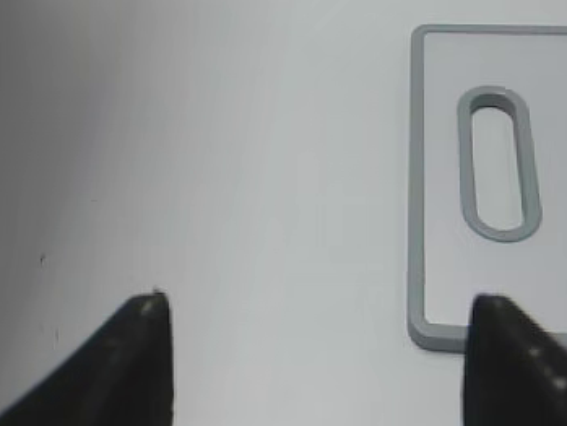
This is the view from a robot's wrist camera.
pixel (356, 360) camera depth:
382 mm
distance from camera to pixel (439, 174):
440 mm
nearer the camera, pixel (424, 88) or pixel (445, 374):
pixel (445, 374)
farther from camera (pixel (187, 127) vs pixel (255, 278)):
pixel (187, 127)
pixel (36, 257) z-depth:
436 mm
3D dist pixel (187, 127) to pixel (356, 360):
183 mm
